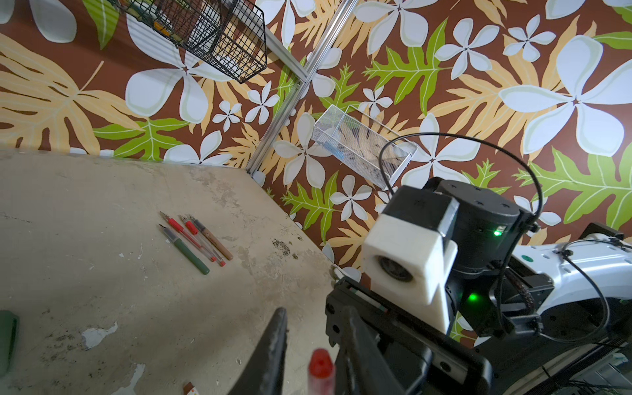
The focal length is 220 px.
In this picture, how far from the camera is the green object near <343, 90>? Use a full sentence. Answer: Seen from the camera, the green object near <343, 90> lies at a depth of 74.9 centimetres.
